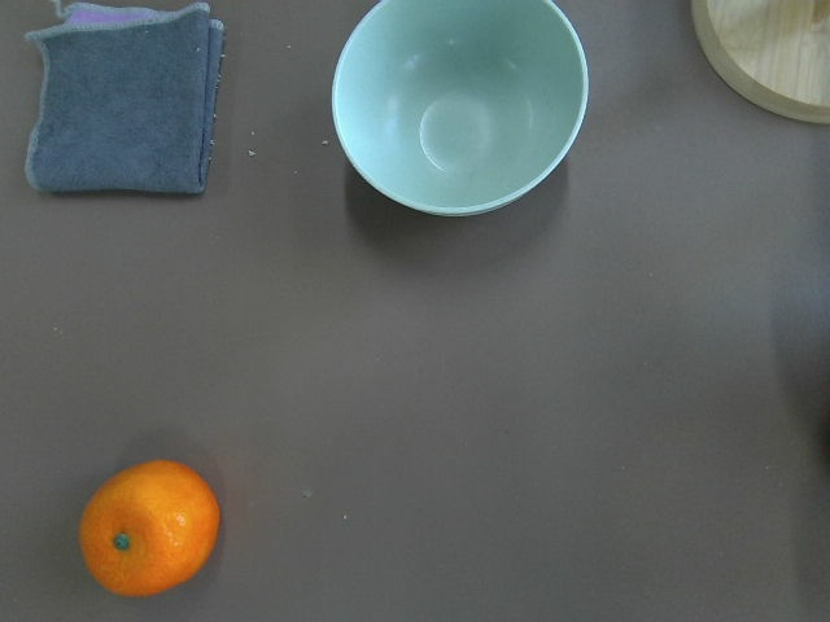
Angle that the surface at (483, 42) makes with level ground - 46 deg
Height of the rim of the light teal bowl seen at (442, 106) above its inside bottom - 4.8 centimetres
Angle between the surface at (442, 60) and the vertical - 57 deg
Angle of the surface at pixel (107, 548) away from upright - 86 deg
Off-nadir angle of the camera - 11 deg
